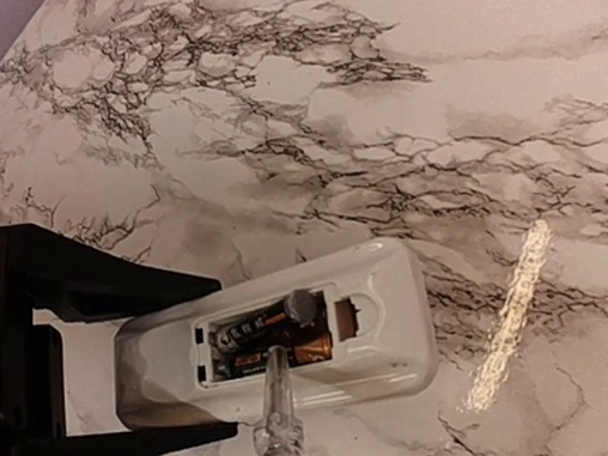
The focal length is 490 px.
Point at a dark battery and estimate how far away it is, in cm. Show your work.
Position in the image: (277, 321)
Endpoints: (259, 309), (275, 342)
Apparent size = sqrt((275 - 259)^2 + (342 - 309)^2) = 37 px
Actual size: about 1.2 cm
Distance from the camera = focal length * actual size / apparent size = 490 * 1.2 / 37 = 15.9 cm
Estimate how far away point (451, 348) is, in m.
0.22
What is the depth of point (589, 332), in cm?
19.0
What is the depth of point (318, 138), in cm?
29.0
